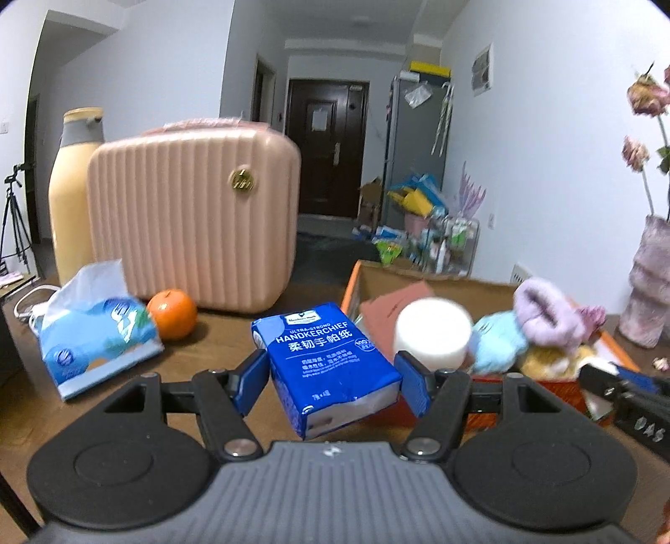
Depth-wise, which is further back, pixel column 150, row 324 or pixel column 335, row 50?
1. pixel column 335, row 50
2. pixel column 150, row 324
1
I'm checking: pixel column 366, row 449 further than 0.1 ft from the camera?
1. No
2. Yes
2
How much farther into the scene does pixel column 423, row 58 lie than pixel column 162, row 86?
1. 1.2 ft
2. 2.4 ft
2
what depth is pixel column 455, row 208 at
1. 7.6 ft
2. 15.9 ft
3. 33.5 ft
1
